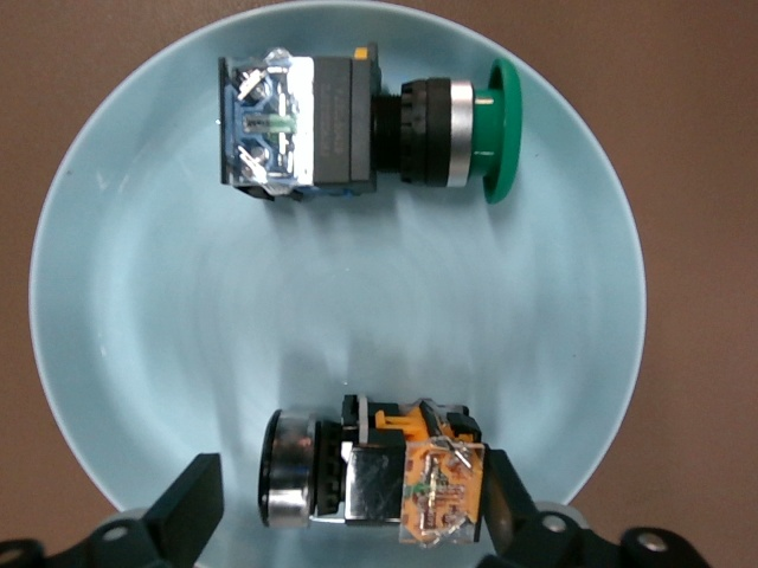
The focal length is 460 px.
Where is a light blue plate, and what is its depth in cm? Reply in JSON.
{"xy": [154, 320], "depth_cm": 15.4}
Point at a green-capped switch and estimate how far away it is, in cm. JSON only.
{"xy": [357, 126], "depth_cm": 11.8}
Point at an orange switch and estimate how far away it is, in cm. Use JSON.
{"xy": [373, 478], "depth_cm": 13.5}
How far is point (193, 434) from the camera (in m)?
0.160
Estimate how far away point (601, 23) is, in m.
0.143
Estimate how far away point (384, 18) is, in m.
0.125
